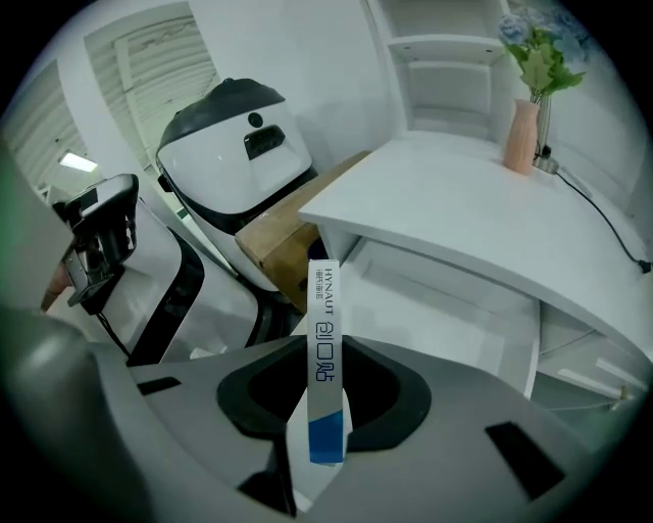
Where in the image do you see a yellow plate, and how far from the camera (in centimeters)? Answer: Not visible
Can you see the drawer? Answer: Yes
